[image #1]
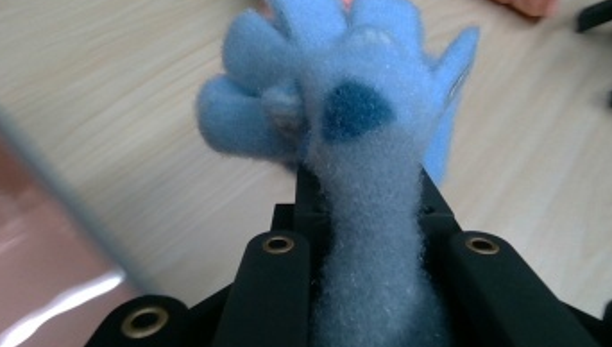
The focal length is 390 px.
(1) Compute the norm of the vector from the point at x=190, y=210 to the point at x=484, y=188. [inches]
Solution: about 7.8 in
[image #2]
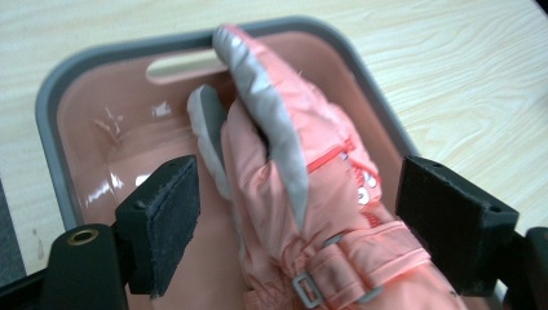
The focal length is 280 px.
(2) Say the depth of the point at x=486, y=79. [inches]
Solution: about 15.3 in
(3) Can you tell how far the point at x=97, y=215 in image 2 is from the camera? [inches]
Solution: about 6.8 in
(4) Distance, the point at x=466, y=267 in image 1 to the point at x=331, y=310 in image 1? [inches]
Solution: about 1.0 in
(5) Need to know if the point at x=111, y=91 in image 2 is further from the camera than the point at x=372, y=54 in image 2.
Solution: no
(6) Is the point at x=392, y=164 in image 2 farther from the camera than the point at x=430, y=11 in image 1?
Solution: no
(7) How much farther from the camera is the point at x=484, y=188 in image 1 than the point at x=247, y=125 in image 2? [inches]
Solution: 4.2 in
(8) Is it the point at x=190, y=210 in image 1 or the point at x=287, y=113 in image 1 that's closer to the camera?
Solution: the point at x=287, y=113 in image 1
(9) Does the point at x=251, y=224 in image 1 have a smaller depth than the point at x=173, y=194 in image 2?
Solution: no
